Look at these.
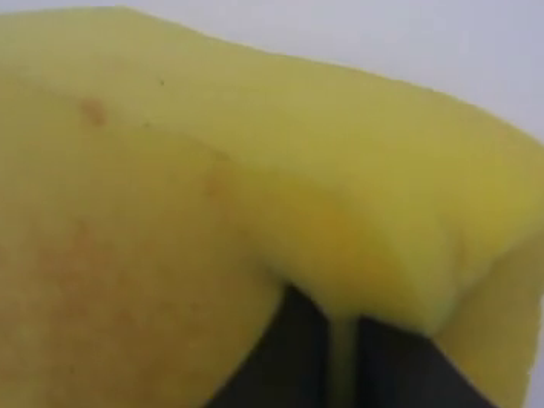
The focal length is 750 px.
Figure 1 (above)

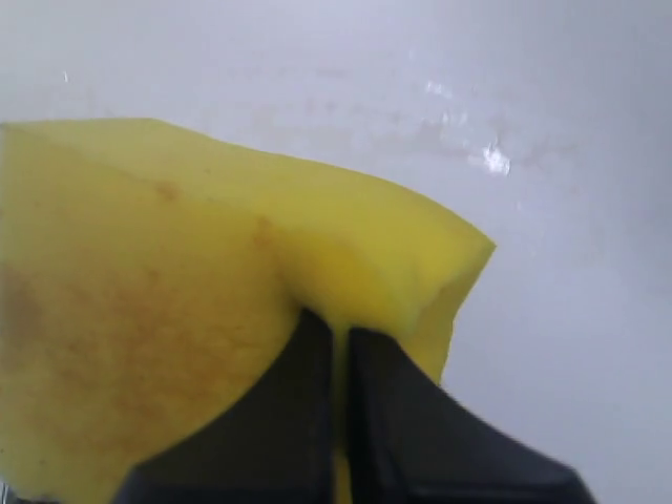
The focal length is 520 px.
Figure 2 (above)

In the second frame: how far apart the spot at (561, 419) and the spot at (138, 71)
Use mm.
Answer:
around 304 millimeters
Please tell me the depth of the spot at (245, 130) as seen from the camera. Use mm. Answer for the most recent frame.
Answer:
around 271 millimeters
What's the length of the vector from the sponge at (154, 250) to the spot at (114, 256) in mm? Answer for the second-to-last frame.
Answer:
around 7 millimeters
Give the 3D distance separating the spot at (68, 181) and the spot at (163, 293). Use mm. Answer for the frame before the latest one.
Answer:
around 25 millimeters
